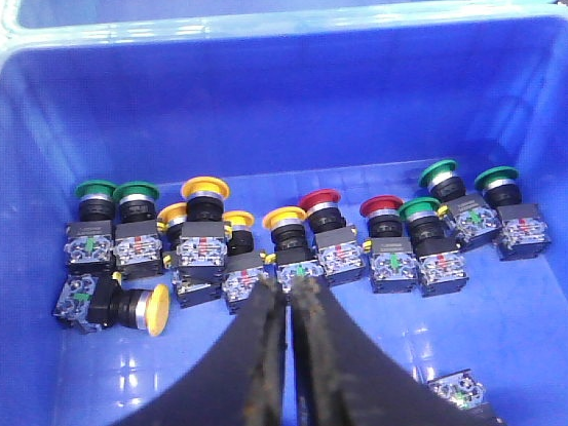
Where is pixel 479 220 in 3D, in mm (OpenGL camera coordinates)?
(162, -6, -423)

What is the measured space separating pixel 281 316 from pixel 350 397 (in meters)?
0.03

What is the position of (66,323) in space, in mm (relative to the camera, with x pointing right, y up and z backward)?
(-158, -81, -375)

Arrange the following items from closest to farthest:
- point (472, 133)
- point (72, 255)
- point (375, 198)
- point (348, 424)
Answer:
point (348, 424) < point (72, 255) < point (375, 198) < point (472, 133)

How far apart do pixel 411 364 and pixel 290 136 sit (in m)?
0.21

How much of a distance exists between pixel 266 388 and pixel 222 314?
33.8 centimetres

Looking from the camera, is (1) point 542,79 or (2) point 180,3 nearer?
(1) point 542,79

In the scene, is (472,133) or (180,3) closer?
(472,133)

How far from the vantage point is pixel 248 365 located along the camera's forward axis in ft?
0.25

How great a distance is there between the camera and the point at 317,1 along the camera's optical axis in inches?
24.61

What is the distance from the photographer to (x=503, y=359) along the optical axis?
385 millimetres

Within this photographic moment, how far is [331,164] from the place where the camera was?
0.48 meters

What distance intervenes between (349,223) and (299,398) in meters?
0.34

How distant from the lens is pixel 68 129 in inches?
15.50

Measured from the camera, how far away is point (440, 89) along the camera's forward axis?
41.9 cm

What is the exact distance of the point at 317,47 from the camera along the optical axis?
36.5 cm

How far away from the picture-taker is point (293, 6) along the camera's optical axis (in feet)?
2.03

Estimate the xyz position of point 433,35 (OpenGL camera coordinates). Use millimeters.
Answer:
(111, 132, -373)

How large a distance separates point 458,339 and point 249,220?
0.19 meters

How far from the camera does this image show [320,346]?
8.3cm

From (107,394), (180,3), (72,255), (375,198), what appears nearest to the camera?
(107,394)

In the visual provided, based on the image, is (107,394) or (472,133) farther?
(472,133)

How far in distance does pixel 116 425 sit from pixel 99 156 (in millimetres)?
393
